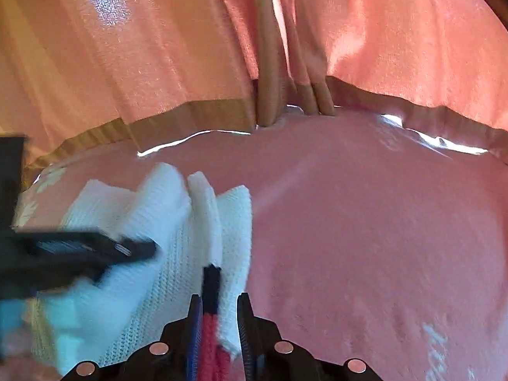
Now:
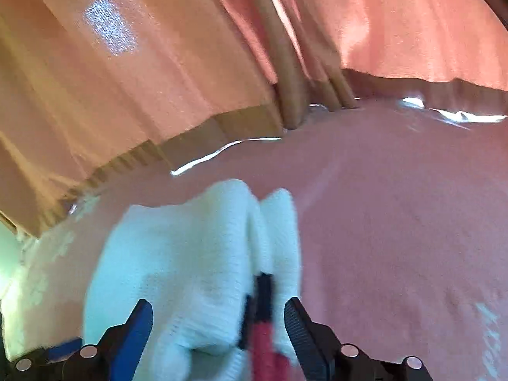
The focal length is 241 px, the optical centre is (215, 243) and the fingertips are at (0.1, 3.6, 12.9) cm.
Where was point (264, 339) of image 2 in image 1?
[208, 332]
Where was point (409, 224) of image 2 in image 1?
[368, 239]
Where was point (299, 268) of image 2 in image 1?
[249, 266]
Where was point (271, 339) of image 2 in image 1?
[214, 333]
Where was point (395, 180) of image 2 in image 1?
[361, 194]
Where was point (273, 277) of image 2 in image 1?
[222, 271]
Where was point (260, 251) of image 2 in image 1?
[211, 244]
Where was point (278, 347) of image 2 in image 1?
[220, 341]
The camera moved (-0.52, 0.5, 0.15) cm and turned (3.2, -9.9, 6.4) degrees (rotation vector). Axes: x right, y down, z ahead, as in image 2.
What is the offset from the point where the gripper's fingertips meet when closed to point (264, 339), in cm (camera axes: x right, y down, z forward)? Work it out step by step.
In image 1: (208, 332)
Lens distortion: small
Without the rotation = (208, 332) rotated by (-3.2, 9.9, -6.4) degrees = (261, 347)
Parallax in y = 347 − 339 = 8 px, too small to triangulate
Estimated depth ≈ 16.3 cm
Right of the camera ≈ 3.6 cm
Down from the camera ≈ 7.0 cm
Offset = (right, down, depth) − fingertips = (3.6, 7.0, 16.3) − (0.1, 3.6, 12.9) = (3.5, 3.4, 3.4) cm
Is that point where the fingertips would close? no
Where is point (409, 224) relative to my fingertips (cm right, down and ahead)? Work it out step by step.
In image 1: (368, 239)
Lens distortion: too large to triangulate
Estimated depth ≈ 18.7 cm
Right of the camera ≈ 19.9 cm
Down from the camera ≈ -1.9 cm
Offset = (right, down, depth) − fingertips = (19.9, -1.9, 18.7) − (0.1, 3.6, 12.9) = (19.8, -5.5, 5.8) cm
Is that point where the fingertips would close? no
